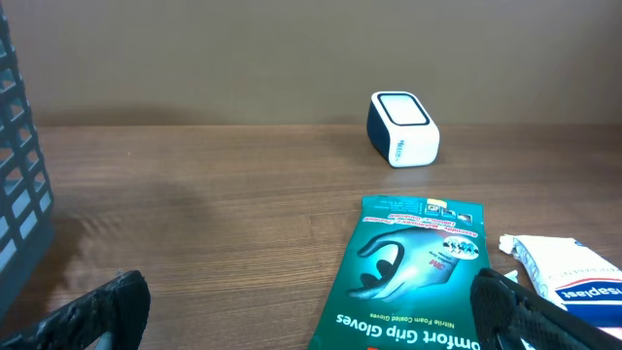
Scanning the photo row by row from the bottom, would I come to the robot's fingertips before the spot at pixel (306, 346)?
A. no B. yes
A
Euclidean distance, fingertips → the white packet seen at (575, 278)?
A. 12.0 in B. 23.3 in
A
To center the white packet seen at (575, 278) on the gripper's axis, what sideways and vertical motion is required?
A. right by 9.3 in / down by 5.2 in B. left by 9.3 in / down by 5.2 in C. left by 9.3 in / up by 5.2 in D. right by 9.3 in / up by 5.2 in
A
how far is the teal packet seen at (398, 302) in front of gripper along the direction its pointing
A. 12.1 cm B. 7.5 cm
A
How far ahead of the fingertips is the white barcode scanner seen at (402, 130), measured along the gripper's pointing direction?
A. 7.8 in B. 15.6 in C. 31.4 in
B
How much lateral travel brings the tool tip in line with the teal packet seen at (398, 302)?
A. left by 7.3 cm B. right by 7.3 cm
B
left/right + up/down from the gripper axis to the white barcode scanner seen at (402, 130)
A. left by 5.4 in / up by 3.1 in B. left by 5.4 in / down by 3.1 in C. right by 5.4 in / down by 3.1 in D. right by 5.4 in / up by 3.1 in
C
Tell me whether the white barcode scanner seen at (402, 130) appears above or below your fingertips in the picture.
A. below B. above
B
